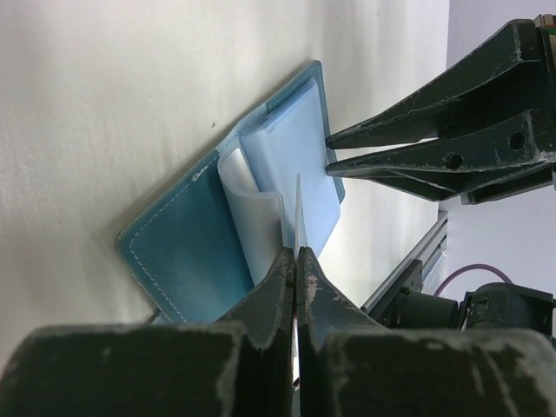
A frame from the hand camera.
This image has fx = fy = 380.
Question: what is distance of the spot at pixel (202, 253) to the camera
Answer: 0.166m

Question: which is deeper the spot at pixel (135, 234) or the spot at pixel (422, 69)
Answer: The spot at pixel (422, 69)

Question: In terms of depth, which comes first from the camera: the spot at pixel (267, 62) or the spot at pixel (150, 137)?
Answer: The spot at pixel (150, 137)

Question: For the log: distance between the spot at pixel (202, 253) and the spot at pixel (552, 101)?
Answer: 0.162m

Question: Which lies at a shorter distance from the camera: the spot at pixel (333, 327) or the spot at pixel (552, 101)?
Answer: The spot at pixel (333, 327)

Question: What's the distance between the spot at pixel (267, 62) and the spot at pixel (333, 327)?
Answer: 0.156m

